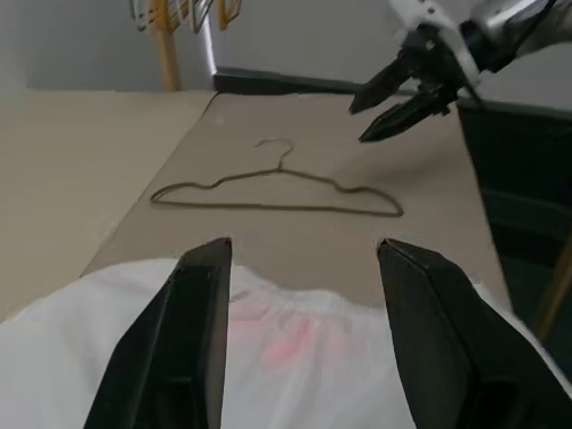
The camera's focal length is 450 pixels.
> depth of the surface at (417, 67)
The depth is 42.3 centimetres.
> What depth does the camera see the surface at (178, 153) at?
It's 62.7 centimetres away.
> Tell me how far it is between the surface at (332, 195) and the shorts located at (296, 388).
Straight line: 25.6 centimetres.
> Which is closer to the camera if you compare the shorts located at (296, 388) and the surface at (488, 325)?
That would be the surface at (488, 325).
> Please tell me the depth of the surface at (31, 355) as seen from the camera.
Its depth is about 32.9 centimetres.
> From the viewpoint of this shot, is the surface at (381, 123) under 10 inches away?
Nope
